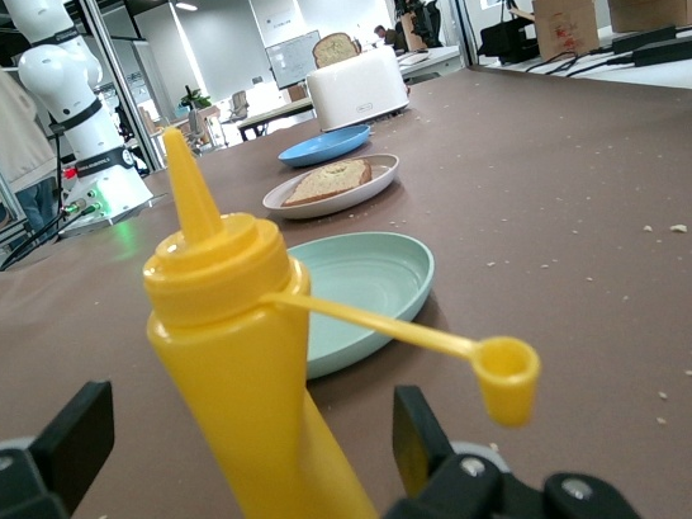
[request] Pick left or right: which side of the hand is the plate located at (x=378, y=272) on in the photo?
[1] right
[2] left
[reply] [1] right
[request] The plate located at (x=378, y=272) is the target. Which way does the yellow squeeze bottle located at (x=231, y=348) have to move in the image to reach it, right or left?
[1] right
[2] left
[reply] [1] right
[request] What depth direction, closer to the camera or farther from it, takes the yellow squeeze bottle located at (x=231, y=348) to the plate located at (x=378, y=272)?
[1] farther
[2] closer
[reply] [1] farther
